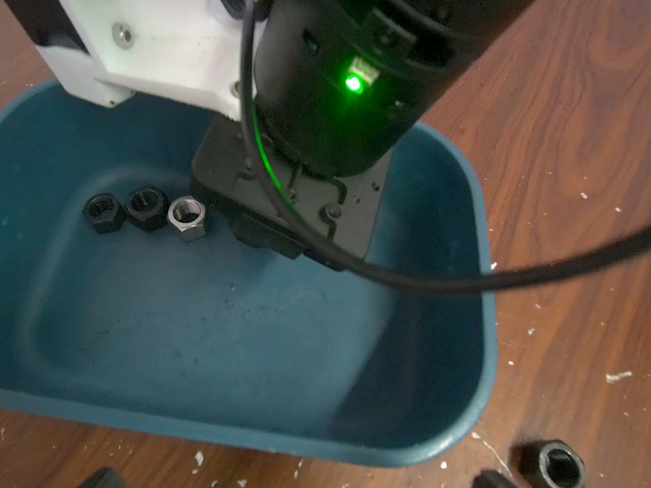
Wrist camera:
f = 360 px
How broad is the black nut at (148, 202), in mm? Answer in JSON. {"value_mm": 28}
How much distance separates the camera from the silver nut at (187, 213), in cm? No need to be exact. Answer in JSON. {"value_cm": 23}
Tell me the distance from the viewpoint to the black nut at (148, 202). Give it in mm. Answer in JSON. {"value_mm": 233}
